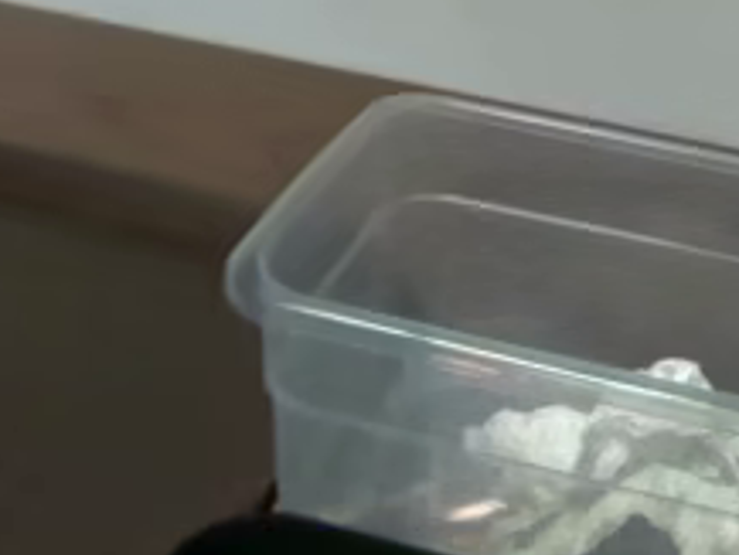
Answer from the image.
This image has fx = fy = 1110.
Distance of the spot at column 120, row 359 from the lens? 0.399 metres
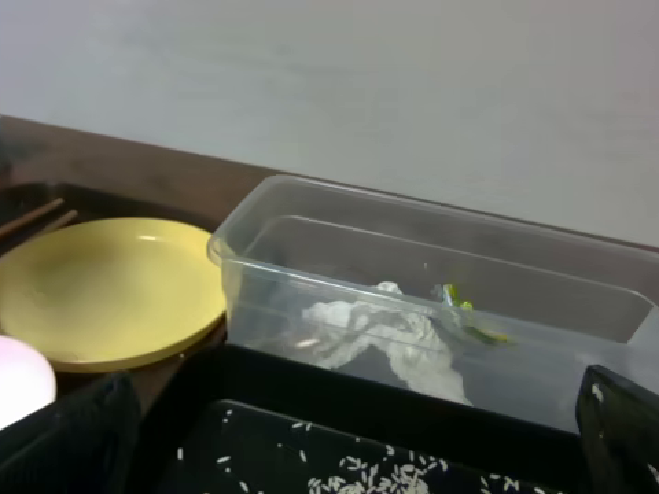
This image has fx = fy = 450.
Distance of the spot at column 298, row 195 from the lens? 0.348 metres
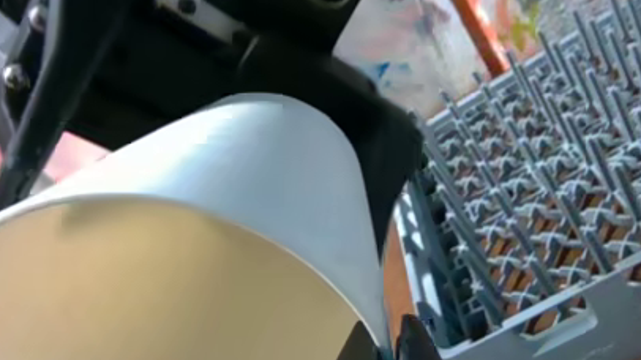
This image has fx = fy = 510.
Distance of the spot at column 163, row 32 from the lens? 0.177 metres
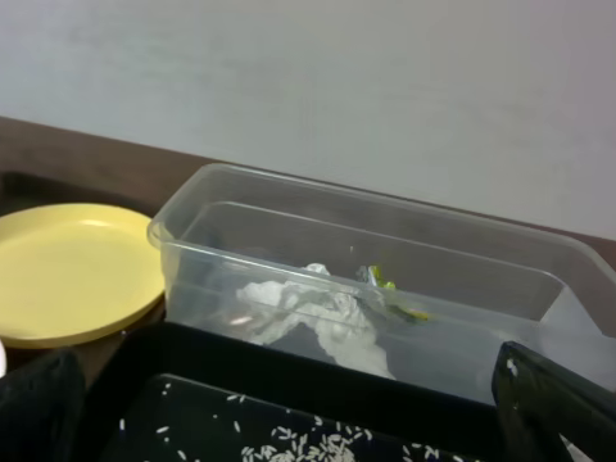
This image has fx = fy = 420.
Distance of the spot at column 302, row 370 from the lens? 0.263 metres
